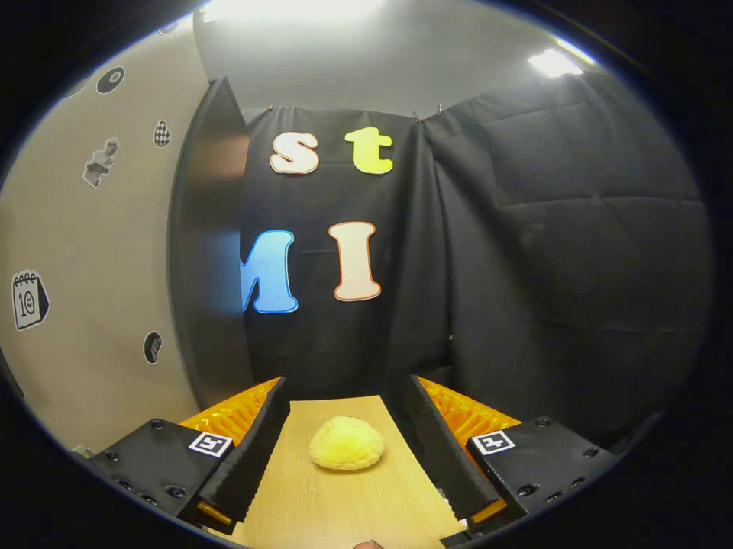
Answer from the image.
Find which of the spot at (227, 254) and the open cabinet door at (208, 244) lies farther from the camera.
Between the spot at (227, 254) and the open cabinet door at (208, 244), the greater distance from the camera belongs to the spot at (227, 254).

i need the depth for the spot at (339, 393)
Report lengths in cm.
The camera sees the spot at (339, 393) at a depth of 87.5 cm.

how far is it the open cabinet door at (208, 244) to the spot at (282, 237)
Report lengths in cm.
A straight line from the open cabinet door at (208, 244) to the spot at (282, 237) would be 46.1 cm long.

